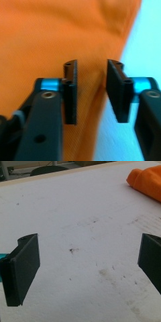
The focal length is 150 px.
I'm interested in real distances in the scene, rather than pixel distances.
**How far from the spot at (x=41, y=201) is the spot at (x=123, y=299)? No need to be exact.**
The distance is about 23cm.

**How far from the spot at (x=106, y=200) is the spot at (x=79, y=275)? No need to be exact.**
The distance is about 19cm.

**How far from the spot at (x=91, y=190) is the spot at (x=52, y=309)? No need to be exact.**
The distance is about 27cm.

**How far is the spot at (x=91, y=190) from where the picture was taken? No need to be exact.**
About 33cm from the camera.

